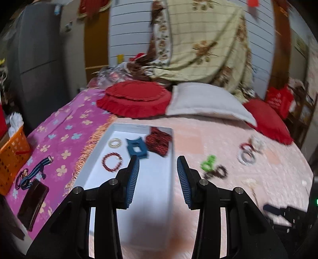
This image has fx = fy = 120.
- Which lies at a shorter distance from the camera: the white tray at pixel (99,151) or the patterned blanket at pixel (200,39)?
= white tray
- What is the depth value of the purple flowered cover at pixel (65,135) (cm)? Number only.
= 38.4
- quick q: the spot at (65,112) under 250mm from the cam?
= no
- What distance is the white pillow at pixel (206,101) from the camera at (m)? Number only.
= 0.483
